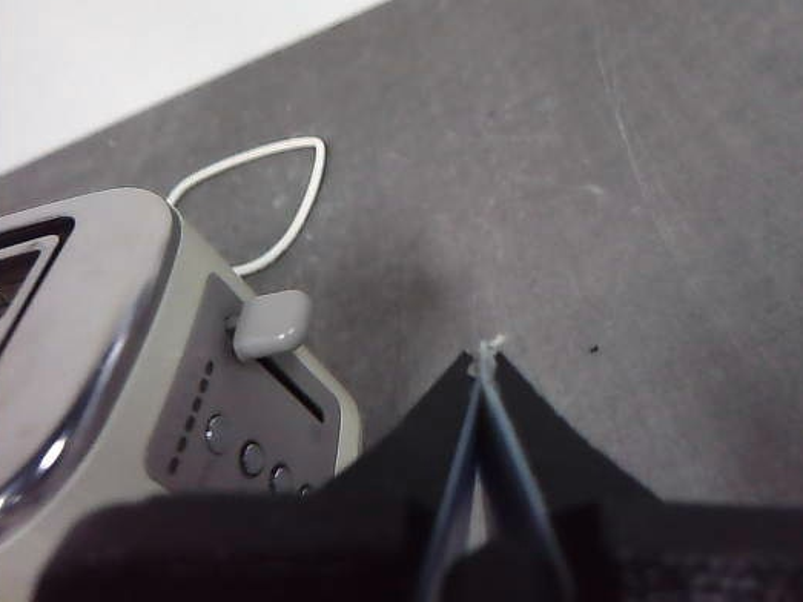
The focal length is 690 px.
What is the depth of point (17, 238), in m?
0.281
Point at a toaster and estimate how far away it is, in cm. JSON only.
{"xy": [148, 378], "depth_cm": 23.0}
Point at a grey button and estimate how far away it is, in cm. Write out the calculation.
Location: (220, 432)
Opposite edges: (217, 415), (217, 453)
Apparent size = 453 − 415 = 38 px
Actual size ≈ 1.4 cm
Depth = focal length × actual size ÷ apparent size = 690 × 1.4 ÷ 38 = 25.4 cm
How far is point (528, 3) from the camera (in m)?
0.642
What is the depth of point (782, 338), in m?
0.345
